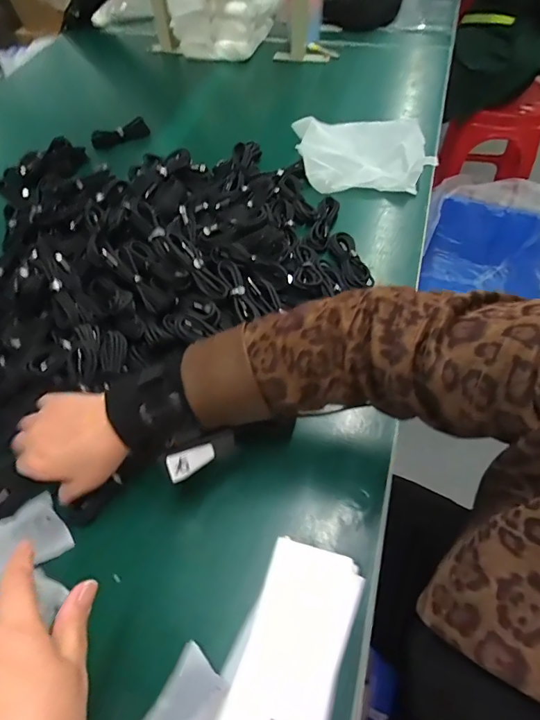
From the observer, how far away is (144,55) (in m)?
1.027

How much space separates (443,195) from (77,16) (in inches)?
46.01

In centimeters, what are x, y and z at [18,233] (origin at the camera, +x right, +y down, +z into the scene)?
(-36.1, -18.2, 61.6)

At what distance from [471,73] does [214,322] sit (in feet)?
3.685

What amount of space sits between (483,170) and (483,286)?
56.4cm

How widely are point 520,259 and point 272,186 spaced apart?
1.174 m

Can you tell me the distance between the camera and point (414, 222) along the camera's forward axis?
673mm

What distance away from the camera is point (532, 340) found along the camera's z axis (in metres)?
0.233

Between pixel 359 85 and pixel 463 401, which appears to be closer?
pixel 463 401

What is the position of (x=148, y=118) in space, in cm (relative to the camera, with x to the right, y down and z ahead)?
(-33.0, -65.9, 116.8)

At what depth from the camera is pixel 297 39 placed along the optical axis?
950 millimetres

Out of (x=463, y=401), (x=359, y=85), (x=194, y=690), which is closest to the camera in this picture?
(x=463, y=401)

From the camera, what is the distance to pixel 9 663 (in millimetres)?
214

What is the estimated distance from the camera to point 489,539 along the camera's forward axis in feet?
0.791

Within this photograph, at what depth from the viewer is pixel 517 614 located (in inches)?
8.56

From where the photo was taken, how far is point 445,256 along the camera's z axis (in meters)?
1.529

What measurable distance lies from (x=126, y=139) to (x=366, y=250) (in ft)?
1.801

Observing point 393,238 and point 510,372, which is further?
point 393,238

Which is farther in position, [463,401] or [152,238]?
[152,238]

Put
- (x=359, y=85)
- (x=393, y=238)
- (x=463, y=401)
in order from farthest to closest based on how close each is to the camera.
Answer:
(x=359, y=85) → (x=393, y=238) → (x=463, y=401)

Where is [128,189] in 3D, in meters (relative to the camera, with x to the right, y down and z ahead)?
(-0.213, -0.255, 0.642)

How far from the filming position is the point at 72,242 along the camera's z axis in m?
0.587

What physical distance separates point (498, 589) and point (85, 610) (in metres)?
0.243
